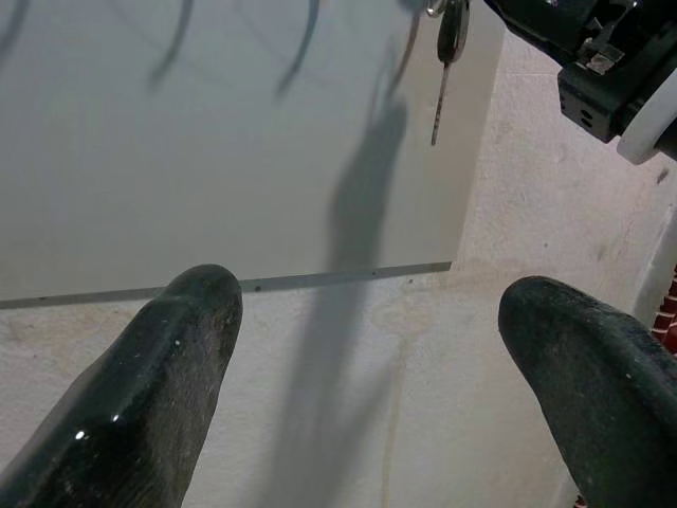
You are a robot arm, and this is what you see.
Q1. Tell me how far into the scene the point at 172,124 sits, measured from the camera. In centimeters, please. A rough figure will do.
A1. approximately 22 cm

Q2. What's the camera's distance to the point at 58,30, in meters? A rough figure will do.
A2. approximately 0.19 m

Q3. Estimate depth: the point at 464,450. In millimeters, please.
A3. approximately 455 mm

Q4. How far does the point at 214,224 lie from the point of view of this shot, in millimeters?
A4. approximately 248 mm

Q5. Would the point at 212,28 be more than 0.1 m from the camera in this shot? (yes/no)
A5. yes

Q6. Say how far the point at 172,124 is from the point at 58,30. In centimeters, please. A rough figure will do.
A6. approximately 6 cm

